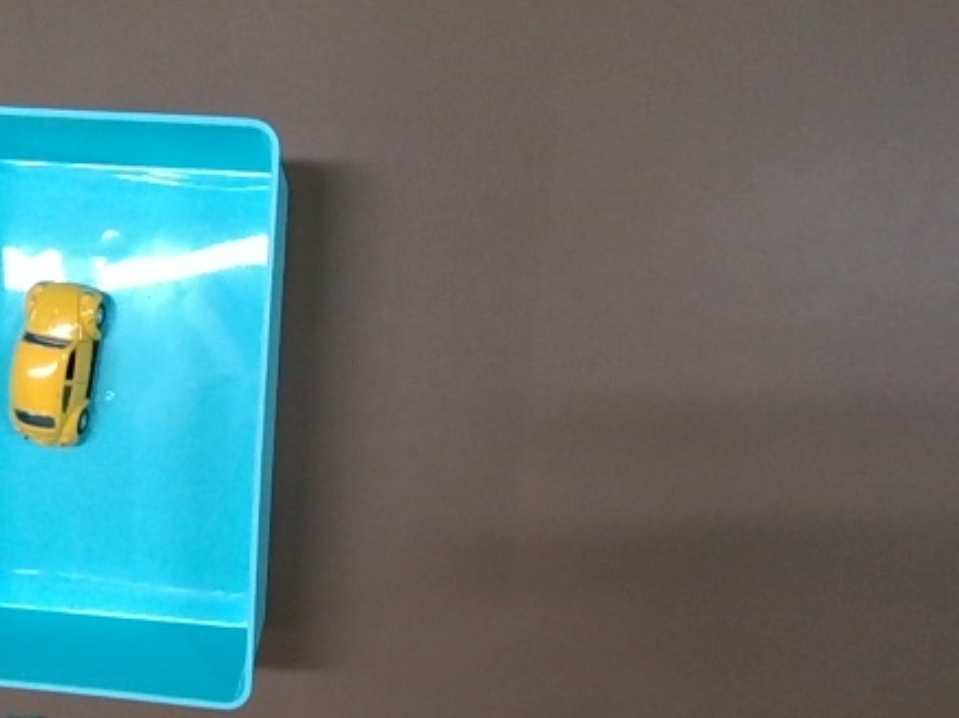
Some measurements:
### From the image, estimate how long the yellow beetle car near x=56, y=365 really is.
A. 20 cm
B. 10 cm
B. 10 cm

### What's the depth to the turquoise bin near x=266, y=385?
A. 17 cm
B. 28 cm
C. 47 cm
C. 47 cm

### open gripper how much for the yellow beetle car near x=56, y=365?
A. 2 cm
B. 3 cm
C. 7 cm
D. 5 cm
D. 5 cm

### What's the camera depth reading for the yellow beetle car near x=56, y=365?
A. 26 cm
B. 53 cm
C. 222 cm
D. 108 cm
B. 53 cm

